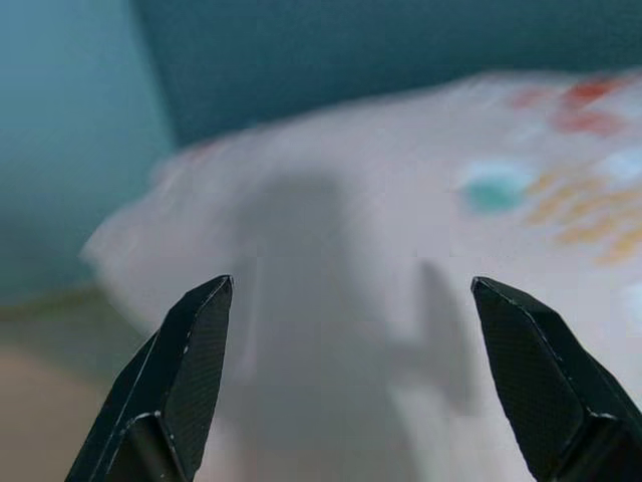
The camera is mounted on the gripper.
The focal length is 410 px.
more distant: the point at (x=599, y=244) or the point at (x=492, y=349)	the point at (x=599, y=244)
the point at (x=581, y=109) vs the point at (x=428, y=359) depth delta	7.9 cm
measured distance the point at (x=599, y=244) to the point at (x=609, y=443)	11.0 cm
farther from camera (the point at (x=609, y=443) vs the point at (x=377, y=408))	the point at (x=377, y=408)
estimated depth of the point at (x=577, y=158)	18.7 cm
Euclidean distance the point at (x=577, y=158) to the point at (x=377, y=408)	14.7 cm
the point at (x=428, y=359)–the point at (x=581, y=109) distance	16.8 cm
